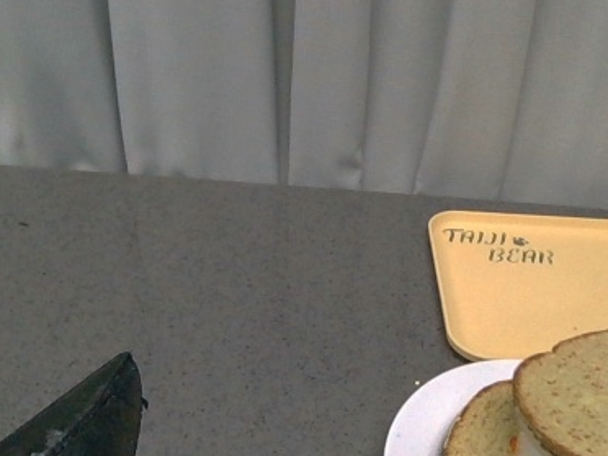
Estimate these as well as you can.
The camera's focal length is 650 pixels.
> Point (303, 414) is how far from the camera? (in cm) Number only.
45.2
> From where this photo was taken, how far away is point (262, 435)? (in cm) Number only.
43.4
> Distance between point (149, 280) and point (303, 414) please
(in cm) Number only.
21.2
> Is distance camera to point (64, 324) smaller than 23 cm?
no
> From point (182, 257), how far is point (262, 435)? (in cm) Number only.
23.5
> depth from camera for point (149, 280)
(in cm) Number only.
59.1
